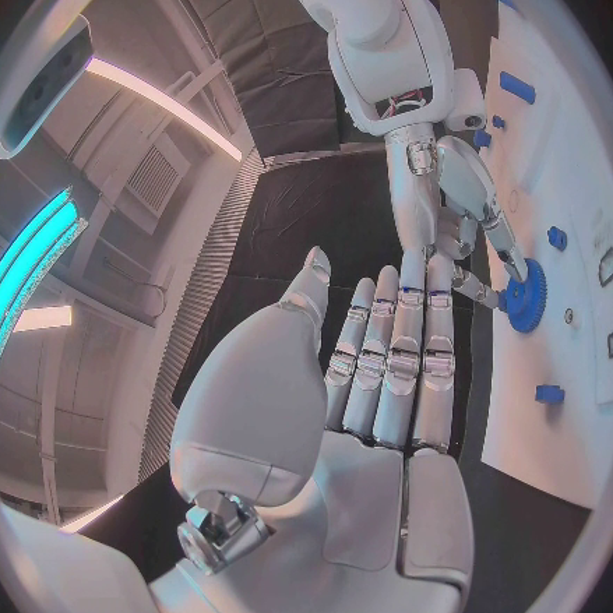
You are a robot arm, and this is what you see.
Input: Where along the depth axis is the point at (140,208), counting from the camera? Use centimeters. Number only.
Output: 147.1
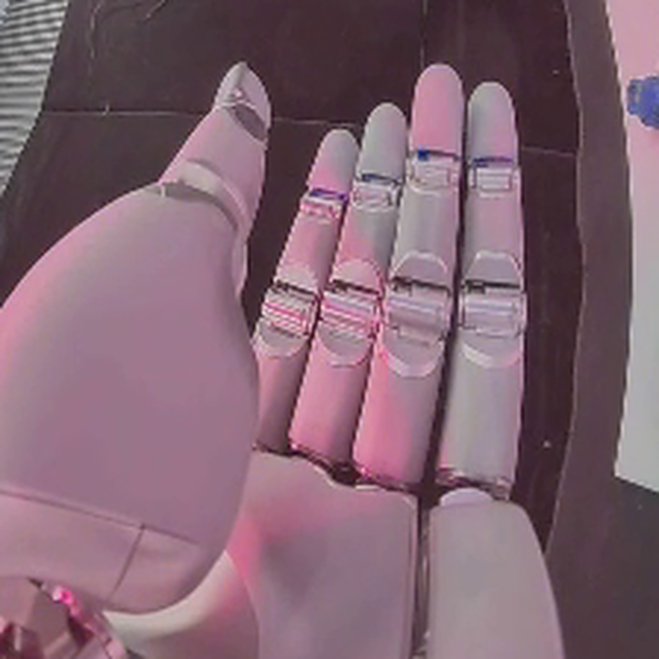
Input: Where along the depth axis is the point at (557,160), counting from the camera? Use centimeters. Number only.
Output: 66.3
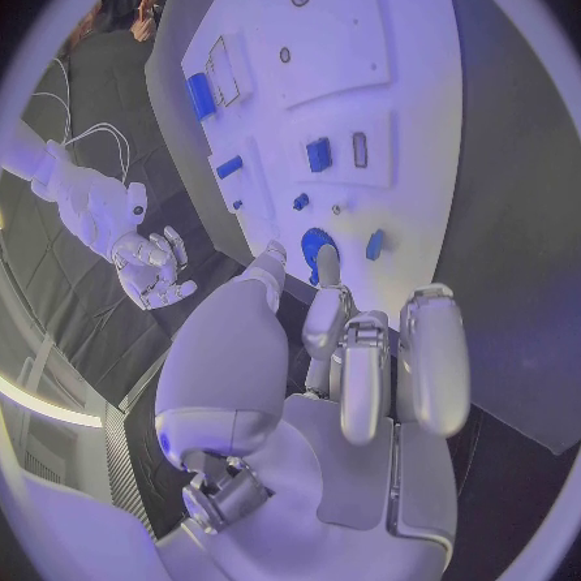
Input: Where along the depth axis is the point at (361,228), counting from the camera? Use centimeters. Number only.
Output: 17.4
